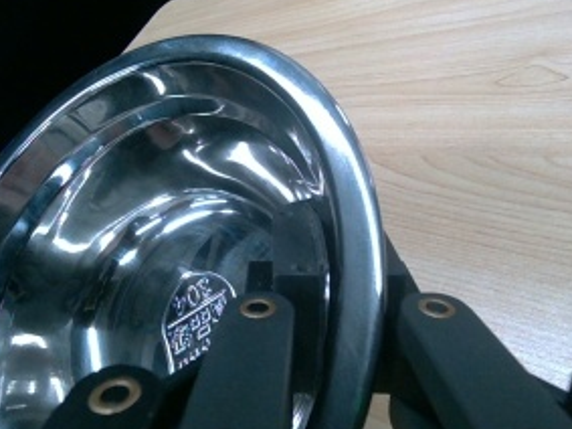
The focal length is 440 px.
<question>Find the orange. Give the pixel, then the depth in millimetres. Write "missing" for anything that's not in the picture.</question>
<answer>missing</answer>
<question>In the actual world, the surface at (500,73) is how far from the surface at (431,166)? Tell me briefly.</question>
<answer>Straight line: 66 millimetres.</answer>
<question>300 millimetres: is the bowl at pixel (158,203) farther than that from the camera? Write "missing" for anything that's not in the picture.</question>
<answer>no</answer>
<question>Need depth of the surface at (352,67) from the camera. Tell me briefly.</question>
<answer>Estimated at 293 millimetres.</answer>
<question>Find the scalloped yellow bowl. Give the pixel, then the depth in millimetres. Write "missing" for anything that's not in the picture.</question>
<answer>missing</answer>
